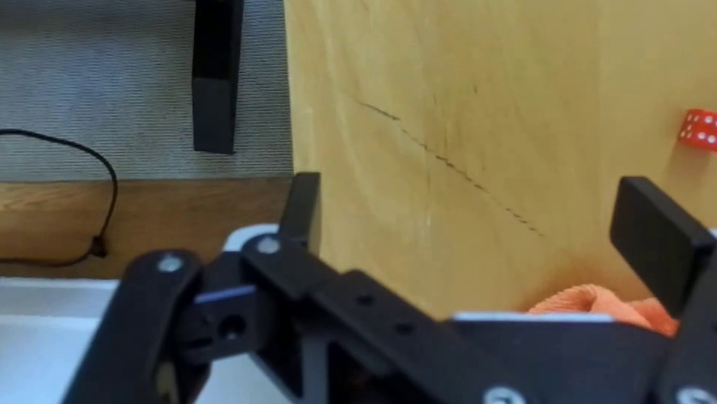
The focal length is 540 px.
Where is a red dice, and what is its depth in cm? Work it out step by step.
Position in the image: (709, 130)
Opposite edges: (702, 149), (714, 111)
Apparent size = sqrt((714 - 702)^2 + (149 - 111)^2) = 40 px
Actual size ≈ 1.7 cm
Distance from the camera = focal length * actual size / apparent size = 540 * 1.7 / 40 = 22.9 cm
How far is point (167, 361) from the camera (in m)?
0.085
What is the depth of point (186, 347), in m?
0.105
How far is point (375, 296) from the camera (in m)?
0.092
